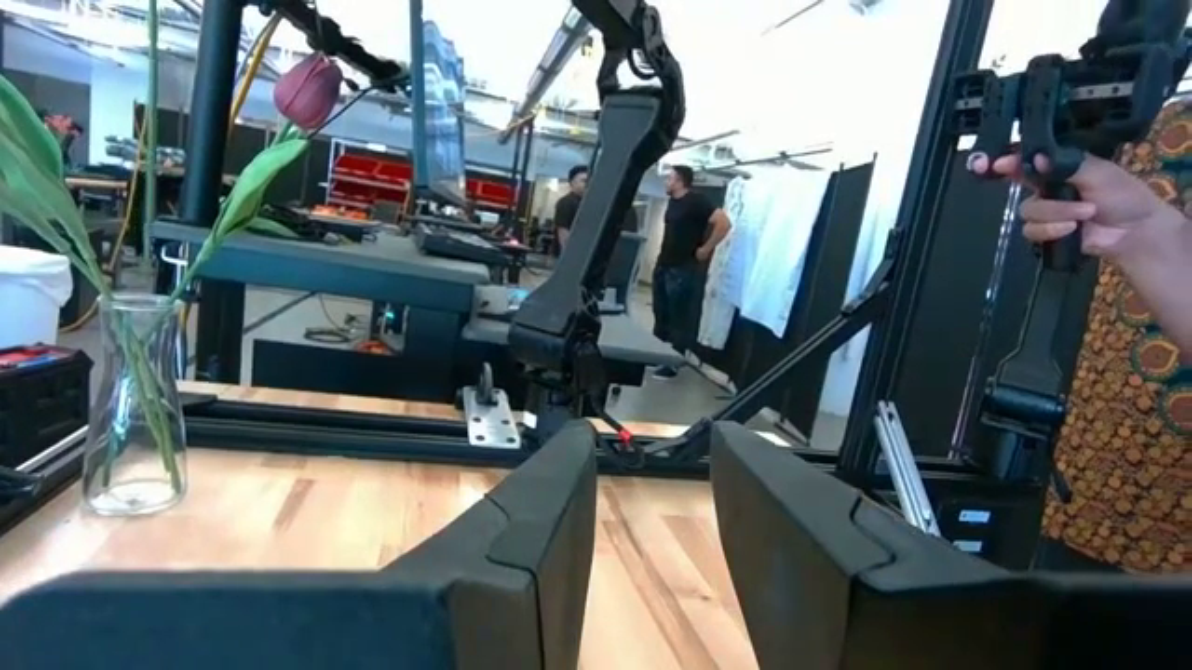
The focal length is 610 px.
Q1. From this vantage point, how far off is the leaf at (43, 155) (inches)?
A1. approximately 13.5in

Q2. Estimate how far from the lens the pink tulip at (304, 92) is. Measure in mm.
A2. approximately 366mm

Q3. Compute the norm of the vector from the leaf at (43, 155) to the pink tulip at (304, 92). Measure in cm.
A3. approximately 14.8cm

